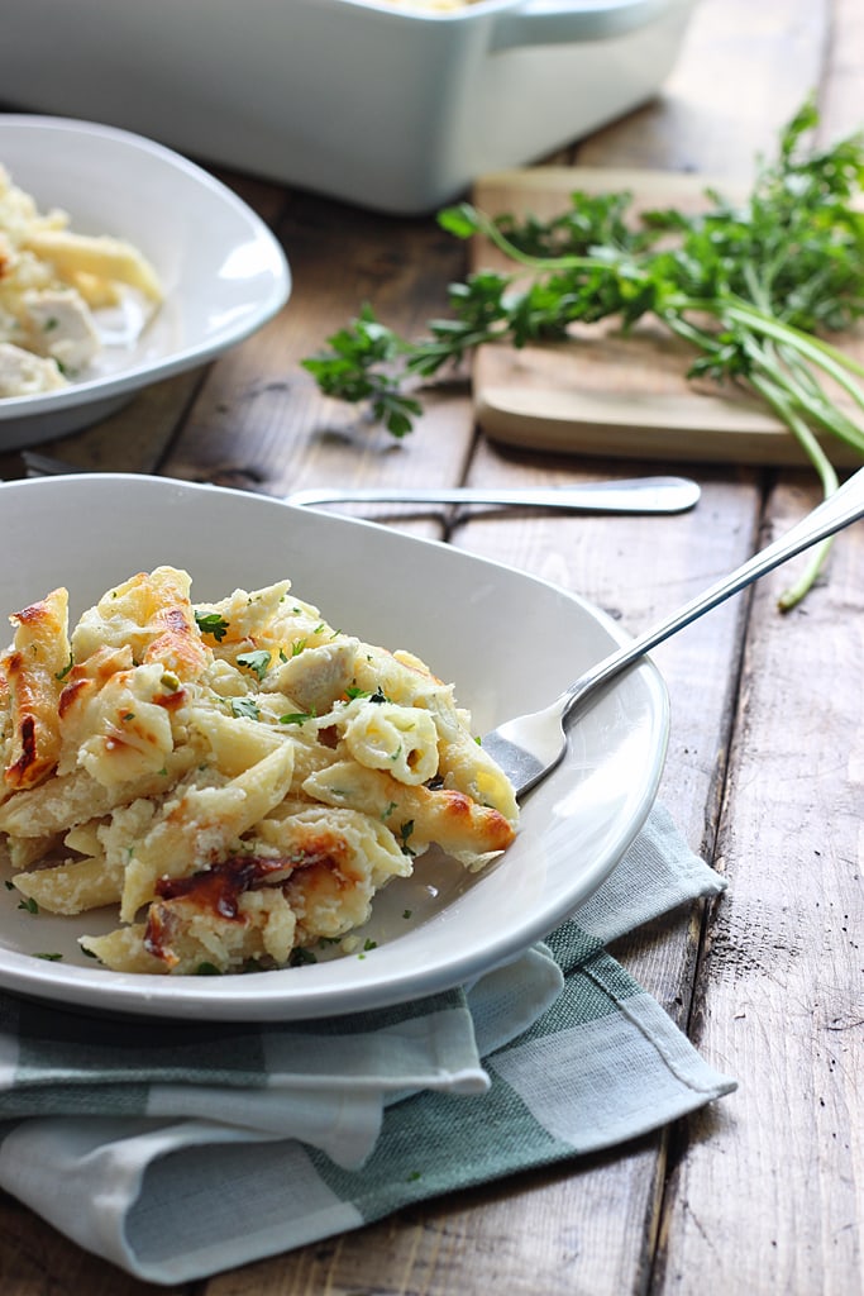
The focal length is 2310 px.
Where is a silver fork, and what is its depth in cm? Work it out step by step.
Pixel: (467, 496)
Edges: (32, 471), (695, 501)
Span in the image = sqrt((695 - 32)^2 + (501 - 471)^2) = 664 px
Real span: about 19.0 cm
Depth = focal length * real span / span in the image = 2310 * 19.0 / 664 = 66.1 cm
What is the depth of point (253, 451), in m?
0.686
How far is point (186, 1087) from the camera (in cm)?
46.7
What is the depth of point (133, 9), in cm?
77.2
